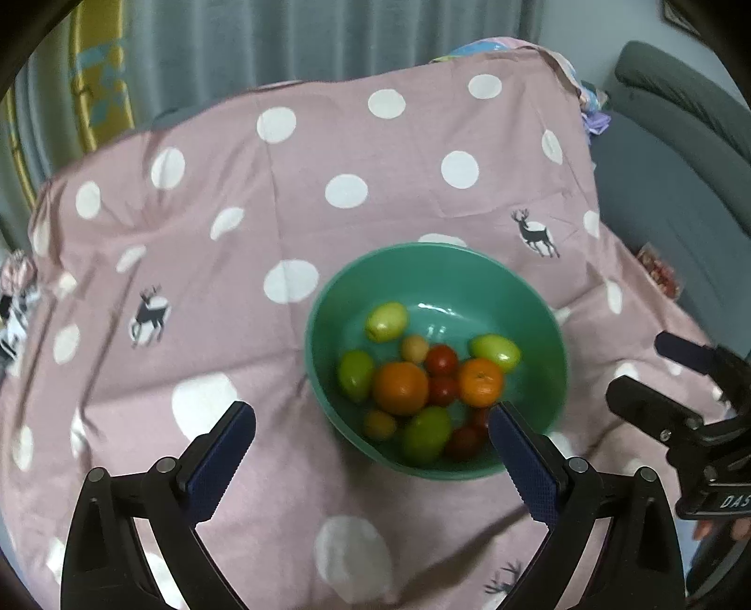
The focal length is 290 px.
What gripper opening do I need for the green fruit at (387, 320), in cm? Around 4.3 cm across.
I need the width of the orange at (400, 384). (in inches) I'd put it at 1.7 in.
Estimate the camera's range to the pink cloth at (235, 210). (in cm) Roughly 40.6 cm from the viewpoint.
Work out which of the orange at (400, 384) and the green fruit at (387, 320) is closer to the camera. That would be the orange.
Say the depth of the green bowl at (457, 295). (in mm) The green bowl at (457, 295) sits about 289 mm away.
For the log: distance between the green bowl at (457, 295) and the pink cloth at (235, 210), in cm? Straight line: 36.3 cm.
